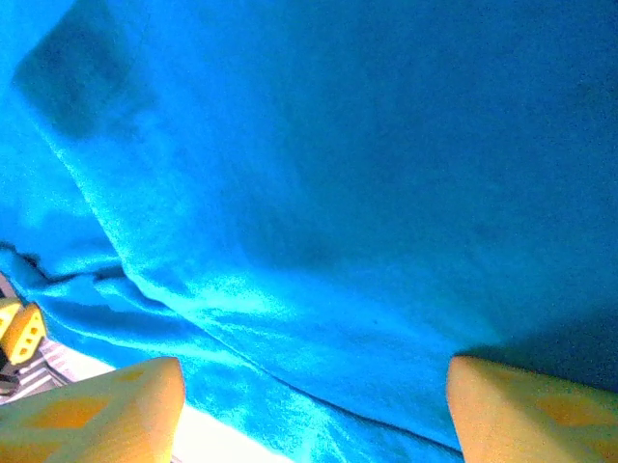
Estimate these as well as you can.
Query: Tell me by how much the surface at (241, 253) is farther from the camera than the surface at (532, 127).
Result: Looks like 5.4 cm.
